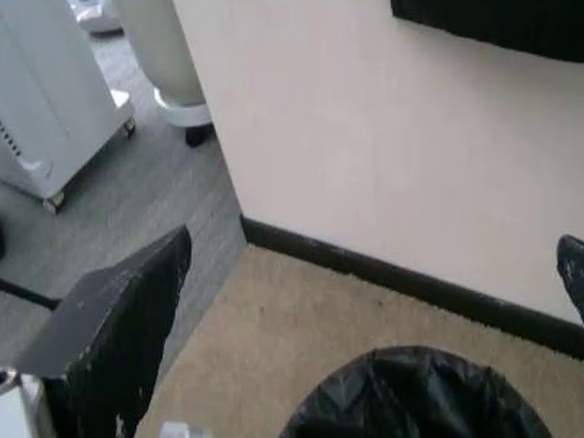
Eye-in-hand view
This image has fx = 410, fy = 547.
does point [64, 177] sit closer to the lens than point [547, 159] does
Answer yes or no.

No.

